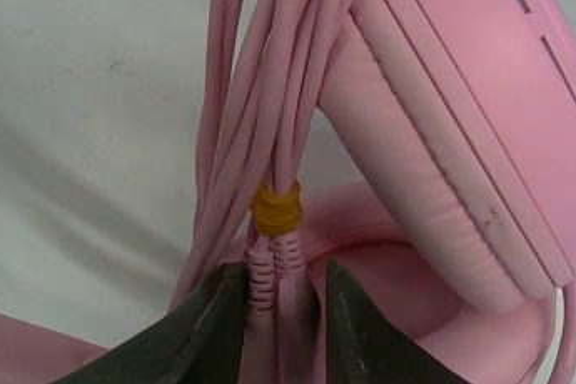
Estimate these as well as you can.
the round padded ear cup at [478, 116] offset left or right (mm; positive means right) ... +40
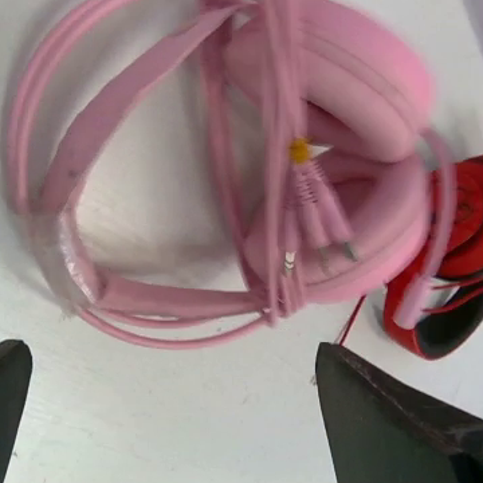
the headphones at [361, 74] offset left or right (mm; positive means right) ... +80
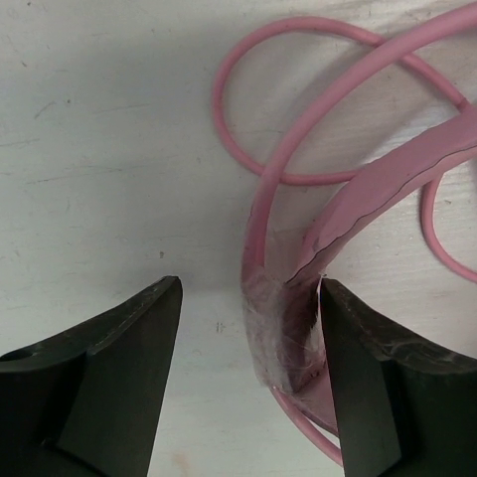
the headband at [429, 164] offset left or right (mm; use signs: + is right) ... +49
